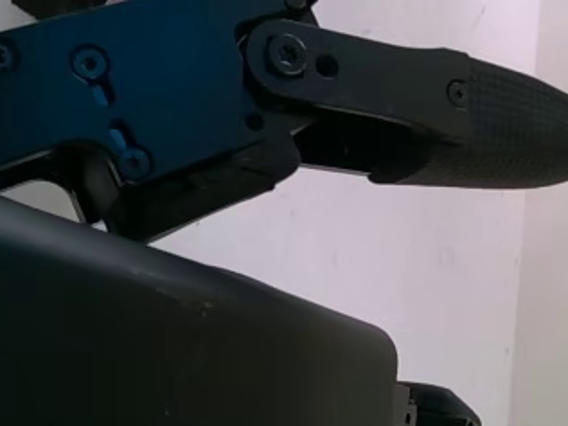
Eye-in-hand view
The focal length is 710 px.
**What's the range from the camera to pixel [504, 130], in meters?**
Pixel [504, 130] sits about 0.106 meters away.

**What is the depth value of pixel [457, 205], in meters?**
It's 0.507 meters away.

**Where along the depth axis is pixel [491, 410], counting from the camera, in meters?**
Looks like 0.558 meters.

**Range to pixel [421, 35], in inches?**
Somewhere near 17.8 inches.

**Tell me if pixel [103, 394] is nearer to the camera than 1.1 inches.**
no

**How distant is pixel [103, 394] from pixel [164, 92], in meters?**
About 0.040 meters apart.

